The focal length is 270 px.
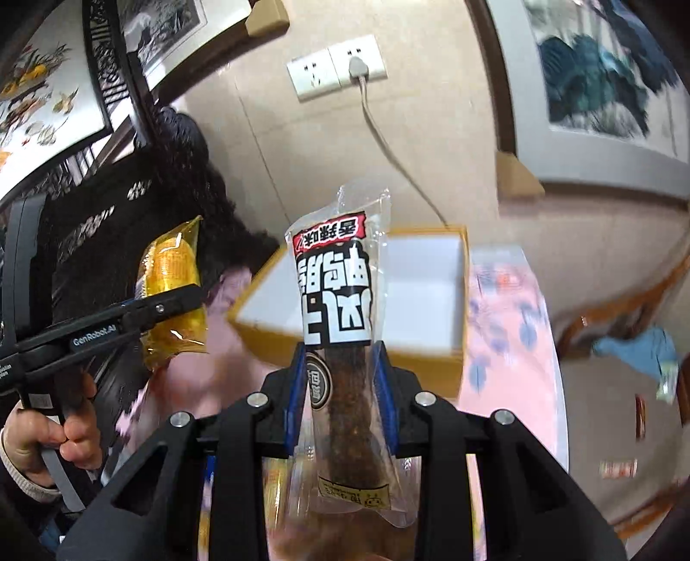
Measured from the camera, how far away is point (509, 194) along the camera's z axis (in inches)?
15.41

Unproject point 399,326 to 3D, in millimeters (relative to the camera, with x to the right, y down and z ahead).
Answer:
(91, 70, 411)

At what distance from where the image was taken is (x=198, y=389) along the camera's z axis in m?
0.423

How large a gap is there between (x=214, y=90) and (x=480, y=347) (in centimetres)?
71.9

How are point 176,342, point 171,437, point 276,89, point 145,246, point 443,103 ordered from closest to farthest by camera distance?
point 171,437
point 176,342
point 443,103
point 276,89
point 145,246

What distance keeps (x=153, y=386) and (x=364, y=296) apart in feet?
1.911

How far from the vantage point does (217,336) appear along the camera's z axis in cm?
52.6

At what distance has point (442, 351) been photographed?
23.3 centimetres

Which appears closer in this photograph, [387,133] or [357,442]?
[357,442]

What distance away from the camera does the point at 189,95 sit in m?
0.434

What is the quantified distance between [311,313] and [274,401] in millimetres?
40

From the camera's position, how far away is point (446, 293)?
44.1cm

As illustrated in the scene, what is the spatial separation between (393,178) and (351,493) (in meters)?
0.507

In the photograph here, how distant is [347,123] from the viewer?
43.3cm

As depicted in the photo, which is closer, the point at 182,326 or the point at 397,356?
the point at 182,326

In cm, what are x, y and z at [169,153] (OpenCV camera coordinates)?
(-39.7, -29.6, 46.1)

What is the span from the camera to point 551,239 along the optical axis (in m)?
0.451

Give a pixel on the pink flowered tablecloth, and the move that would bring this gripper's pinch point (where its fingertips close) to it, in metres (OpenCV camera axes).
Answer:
(504, 337), offset (0.245, 0.046, 0.213)
